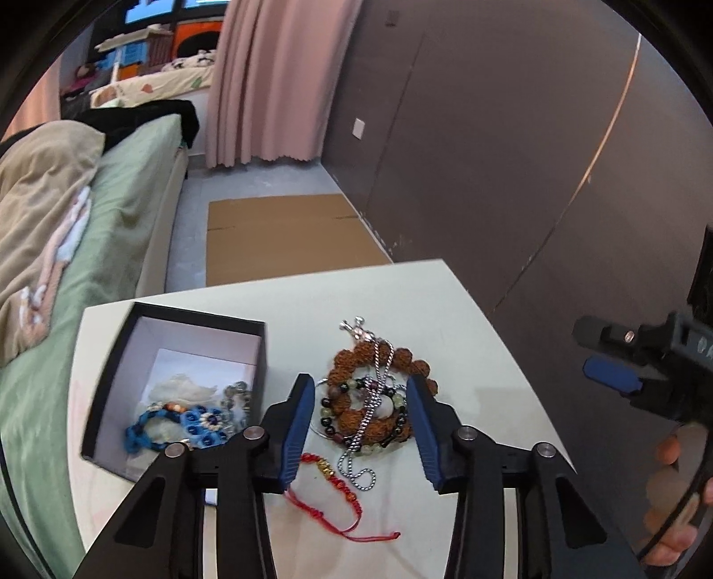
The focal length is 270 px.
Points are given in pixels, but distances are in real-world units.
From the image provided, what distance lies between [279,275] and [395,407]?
76.7 centimetres

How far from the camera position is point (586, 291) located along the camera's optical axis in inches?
16.50

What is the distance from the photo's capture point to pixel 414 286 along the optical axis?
30.6 cm

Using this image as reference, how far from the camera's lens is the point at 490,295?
0.666 meters

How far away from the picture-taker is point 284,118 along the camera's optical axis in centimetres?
119.7

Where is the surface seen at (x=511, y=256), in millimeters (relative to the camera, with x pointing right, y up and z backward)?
(373, 129, -589)

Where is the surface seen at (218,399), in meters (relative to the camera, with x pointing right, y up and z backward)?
(-0.098, -0.063, -0.167)

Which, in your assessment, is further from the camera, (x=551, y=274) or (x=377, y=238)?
(x=377, y=238)

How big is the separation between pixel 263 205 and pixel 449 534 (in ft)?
4.162

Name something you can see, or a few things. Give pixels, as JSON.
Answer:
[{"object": "bead bracelets", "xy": [377, 430]}]

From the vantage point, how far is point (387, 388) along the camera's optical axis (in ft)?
0.671

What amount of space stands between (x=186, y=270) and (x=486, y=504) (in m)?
0.989

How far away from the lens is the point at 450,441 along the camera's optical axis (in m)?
0.074

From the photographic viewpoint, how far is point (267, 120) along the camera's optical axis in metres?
1.154

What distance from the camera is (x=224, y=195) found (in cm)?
112.8

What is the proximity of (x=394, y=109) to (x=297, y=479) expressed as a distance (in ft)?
3.730

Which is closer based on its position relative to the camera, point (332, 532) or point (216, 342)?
point (332, 532)

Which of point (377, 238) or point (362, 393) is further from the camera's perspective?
point (377, 238)
